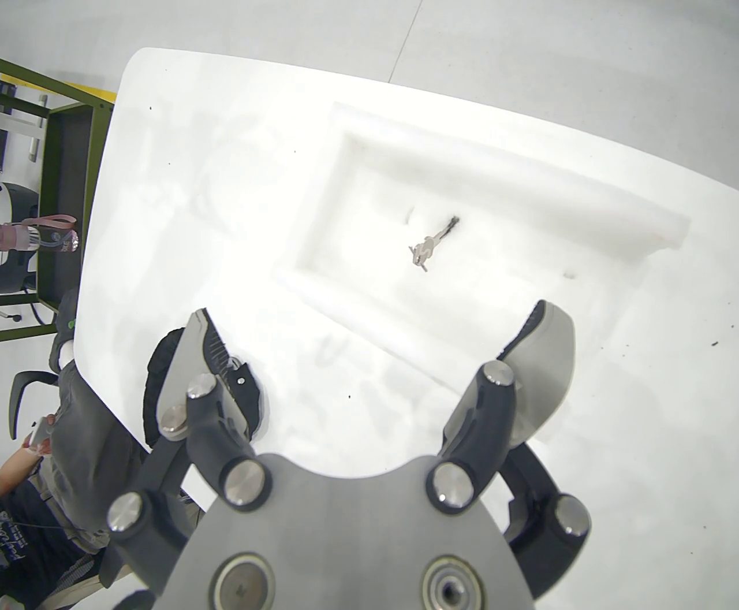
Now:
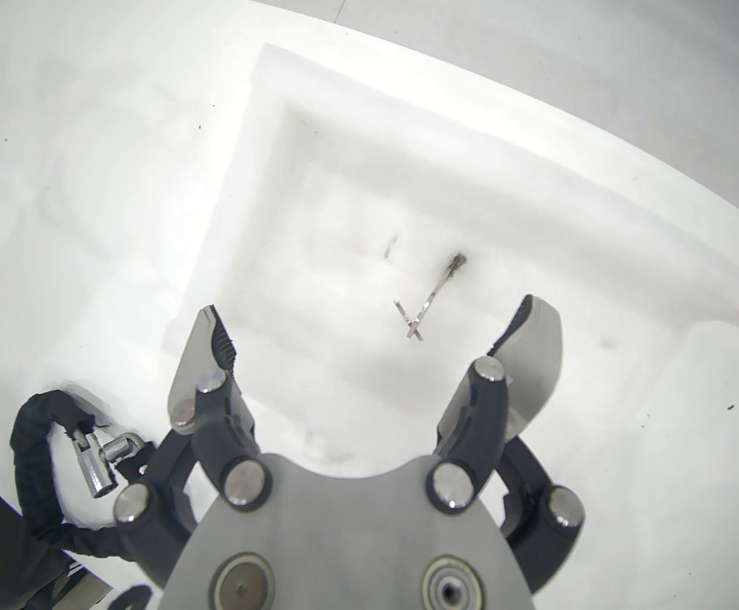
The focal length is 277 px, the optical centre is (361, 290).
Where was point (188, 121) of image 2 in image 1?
[288, 148]
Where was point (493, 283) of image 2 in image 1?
[478, 233]
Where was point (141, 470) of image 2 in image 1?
[238, 382]
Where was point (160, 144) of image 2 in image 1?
[270, 163]
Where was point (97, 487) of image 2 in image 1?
hidden
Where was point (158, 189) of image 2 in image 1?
[267, 191]
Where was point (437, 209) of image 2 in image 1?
[438, 187]
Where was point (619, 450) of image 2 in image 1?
[603, 376]
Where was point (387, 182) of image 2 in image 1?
[407, 173]
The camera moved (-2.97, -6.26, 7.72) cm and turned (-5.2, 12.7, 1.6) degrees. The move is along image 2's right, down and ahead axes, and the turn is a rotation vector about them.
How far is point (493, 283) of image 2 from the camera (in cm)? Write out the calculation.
Same point in image 1: (478, 233)
Lens distortion: small
Corrected for the turn = (478, 233) rotated by (5.2, -12.7, -1.6) degrees = (411, 208)
Parallax in x = 411 − 493 = -82 px
Pixels from centre = 411 − 361 = 50 px
Depth = (focal length × move right − pixels from centre × move ahead) ÷ parallax = (277 × (-2.97) − 50 × 7.72) ÷ (-82) = (-822.69 − 386) ÷ (-82) = -1208.69 ÷ (-82) = 14.7 cm
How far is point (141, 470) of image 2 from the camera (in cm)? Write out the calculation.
Same point in image 1: (238, 382)
Lens distortion: too large to triangulate
Estimated depth ≈ 21.2 cm
